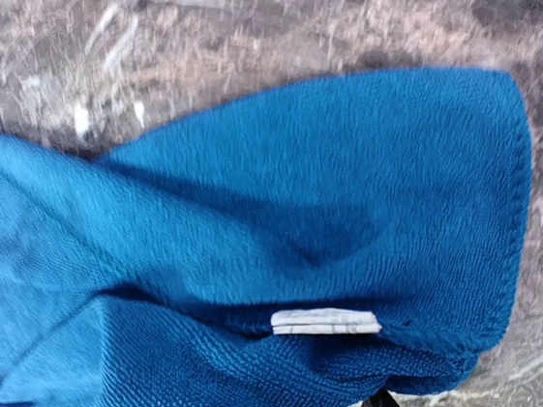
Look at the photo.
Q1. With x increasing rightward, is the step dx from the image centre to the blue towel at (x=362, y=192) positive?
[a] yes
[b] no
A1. [a] yes

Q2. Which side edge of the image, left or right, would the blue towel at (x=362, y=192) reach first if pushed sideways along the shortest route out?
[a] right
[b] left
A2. [a] right

